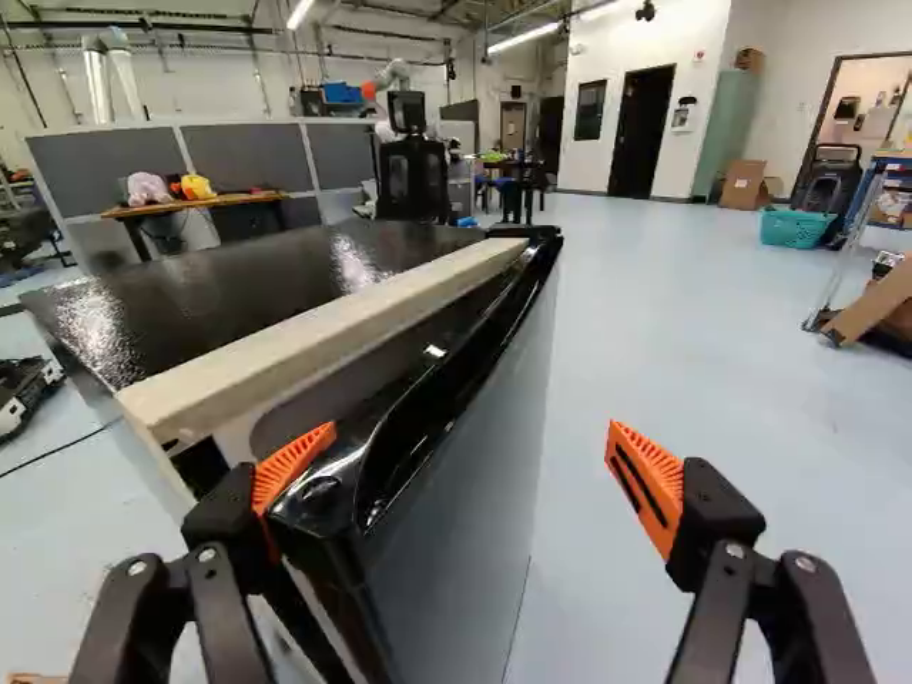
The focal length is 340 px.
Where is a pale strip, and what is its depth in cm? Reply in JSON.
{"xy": [329, 342], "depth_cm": 22.5}
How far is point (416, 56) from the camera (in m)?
6.120
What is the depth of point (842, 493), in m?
1.007
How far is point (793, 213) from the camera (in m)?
3.165
